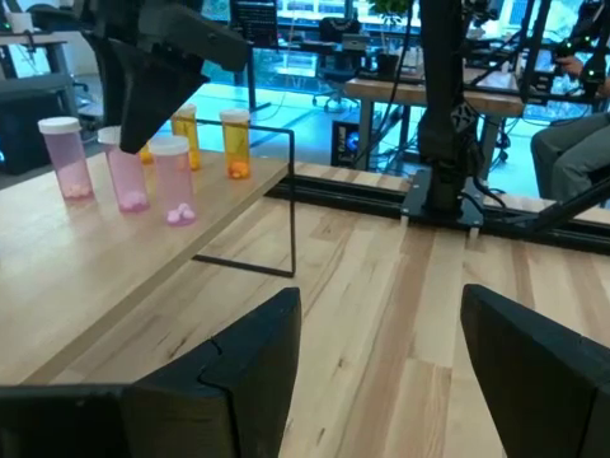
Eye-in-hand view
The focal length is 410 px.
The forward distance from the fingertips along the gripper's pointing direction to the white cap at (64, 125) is 8.7in.
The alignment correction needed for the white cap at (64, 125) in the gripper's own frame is 8.7in to the left and 1.0in up.
